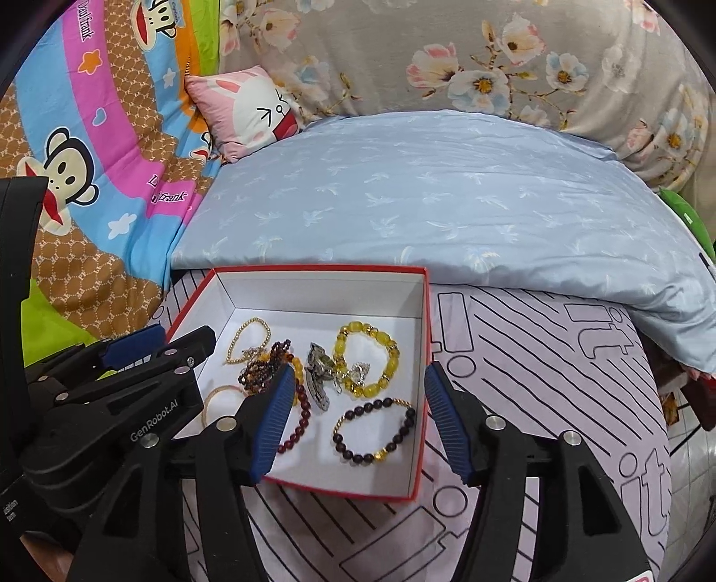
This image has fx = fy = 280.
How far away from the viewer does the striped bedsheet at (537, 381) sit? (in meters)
0.206

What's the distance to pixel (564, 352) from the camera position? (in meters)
0.219

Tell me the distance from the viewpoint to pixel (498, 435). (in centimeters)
6.7

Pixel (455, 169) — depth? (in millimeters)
468

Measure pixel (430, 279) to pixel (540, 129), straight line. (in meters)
0.874

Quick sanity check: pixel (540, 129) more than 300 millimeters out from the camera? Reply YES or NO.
YES.

